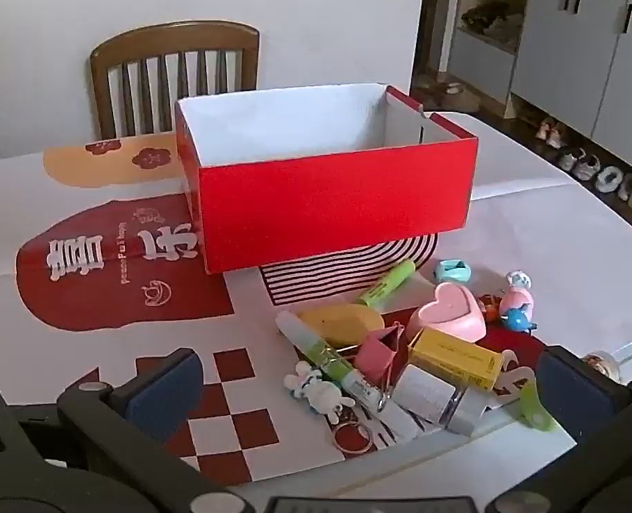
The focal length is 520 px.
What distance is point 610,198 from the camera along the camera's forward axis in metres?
2.170

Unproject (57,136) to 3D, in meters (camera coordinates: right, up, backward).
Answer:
(-0.713, 0.315, -1.276)

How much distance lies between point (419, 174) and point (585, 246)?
245 mm

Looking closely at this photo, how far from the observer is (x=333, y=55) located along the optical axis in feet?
4.751

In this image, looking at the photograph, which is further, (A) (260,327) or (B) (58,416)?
(A) (260,327)

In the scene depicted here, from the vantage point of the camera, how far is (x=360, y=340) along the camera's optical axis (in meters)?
0.419

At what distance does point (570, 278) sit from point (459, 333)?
0.610 feet

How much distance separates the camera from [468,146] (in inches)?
19.40

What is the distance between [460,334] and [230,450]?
0.684 feet

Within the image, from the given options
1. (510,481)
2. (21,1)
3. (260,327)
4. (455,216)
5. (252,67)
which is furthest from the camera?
(252,67)

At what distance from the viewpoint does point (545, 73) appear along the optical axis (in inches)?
96.26

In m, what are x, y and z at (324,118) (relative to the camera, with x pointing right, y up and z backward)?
(0.010, 0.177, -0.653)

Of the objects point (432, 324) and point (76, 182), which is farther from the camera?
point (76, 182)

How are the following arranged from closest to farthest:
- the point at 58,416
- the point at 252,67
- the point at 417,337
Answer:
the point at 58,416
the point at 417,337
the point at 252,67

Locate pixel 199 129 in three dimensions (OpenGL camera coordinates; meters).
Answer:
(-0.142, 0.150, -0.603)

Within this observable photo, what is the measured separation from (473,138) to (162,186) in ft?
1.231

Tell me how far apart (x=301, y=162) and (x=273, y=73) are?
1078 mm

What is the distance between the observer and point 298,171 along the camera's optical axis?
44.1 centimetres

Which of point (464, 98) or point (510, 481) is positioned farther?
point (464, 98)

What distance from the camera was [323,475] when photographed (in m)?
0.337

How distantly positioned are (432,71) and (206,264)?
314.7 centimetres

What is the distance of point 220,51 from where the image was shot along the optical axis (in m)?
1.297

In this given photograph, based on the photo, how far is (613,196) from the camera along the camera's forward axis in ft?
7.145
